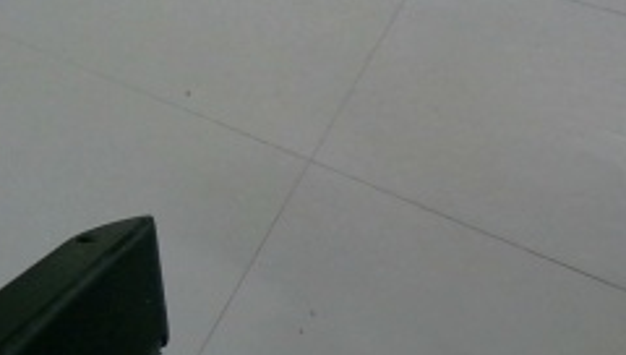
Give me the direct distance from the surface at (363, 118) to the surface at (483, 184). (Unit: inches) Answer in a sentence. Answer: The Euclidean distance from the surface at (363, 118) to the surface at (483, 184) measures 1.9in.
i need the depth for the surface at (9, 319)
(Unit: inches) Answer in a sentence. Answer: From the viewpoint of this photo, the surface at (9, 319) is 2.7in away.
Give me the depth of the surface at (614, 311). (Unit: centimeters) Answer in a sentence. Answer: In this image, the depth of the surface at (614, 311) is roughly 15.0cm.
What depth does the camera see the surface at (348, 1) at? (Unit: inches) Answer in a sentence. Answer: Relative to the camera, the surface at (348, 1) sits at a depth of 8.6in.
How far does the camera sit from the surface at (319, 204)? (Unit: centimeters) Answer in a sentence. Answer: The surface at (319, 204) has a depth from the camera of 18.6cm.
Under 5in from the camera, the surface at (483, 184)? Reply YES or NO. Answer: NO
